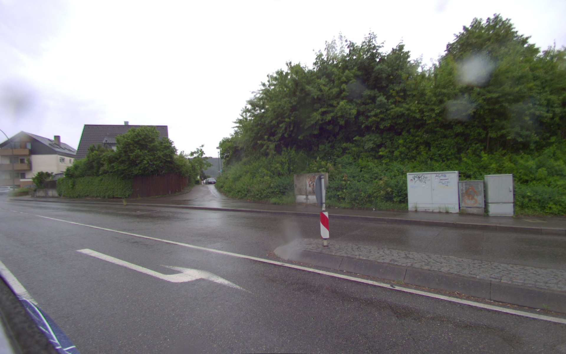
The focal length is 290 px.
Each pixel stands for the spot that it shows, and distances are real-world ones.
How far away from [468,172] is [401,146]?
324 cm

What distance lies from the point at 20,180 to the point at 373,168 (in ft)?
197

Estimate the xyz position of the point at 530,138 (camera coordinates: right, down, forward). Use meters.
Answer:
(11.24, -1.62, 13.13)

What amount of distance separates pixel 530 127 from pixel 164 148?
22459mm

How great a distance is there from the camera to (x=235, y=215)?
1236 cm

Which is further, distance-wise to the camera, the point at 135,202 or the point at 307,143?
the point at 135,202

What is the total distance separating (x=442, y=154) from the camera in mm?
14652

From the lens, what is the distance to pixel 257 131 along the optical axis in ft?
72.1

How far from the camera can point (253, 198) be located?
57.5ft

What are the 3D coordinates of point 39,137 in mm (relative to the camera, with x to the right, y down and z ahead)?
(-48689, -7512, 59821)

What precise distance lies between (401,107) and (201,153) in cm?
3662

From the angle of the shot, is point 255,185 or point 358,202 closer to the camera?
point 358,202

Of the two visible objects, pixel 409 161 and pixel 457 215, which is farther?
pixel 409 161

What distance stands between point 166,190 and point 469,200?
20470 mm

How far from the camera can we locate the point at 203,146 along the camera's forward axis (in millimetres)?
47559

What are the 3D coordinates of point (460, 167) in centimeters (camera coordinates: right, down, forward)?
(829, -38, 1337)

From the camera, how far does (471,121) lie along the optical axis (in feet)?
44.3

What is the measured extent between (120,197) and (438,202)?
71.9 feet

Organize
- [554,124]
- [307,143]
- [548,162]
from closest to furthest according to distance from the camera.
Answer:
1. [548,162]
2. [554,124]
3. [307,143]

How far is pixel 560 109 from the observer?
1251cm

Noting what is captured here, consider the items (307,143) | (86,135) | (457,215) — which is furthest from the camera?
(86,135)

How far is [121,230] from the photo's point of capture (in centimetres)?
922

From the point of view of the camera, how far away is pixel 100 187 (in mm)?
23995
